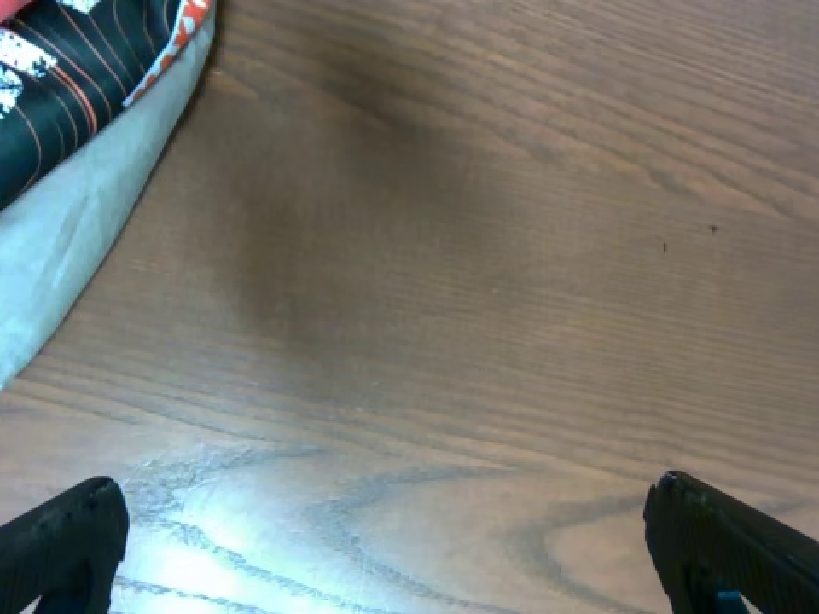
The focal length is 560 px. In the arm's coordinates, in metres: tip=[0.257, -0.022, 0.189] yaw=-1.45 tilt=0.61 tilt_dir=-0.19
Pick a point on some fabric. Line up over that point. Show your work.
Fabric: pixel (26, 96)
Spot straight below the gripper: (305, 417)
Offset right in the image ≈ -0.121 m
Offset up in the image ≈ 0.133 m
Image right, in the arm's axes = (cos(yaw), sin(yaw)) = (cos(-1.45), sin(-1.45)) = (0.121, -0.993)
Image up, in the arm's axes = (-sin(yaw), cos(yaw)) = (0.993, 0.121)
Move = offset right · image right + offset up · image up = -0.121 · (0.121, -0.993) + 0.133 · (0.993, 0.121) = (0.117, 0.136) m
Goal = tip + move = (0.257, -0.022) + (0.117, 0.136) = (0.374, 0.114) m
Length of the move = √(0.117² + 0.136²) = 0.179 m
Already lined up (within 0.02 m)? 0.179 ≥ 0.02, so no
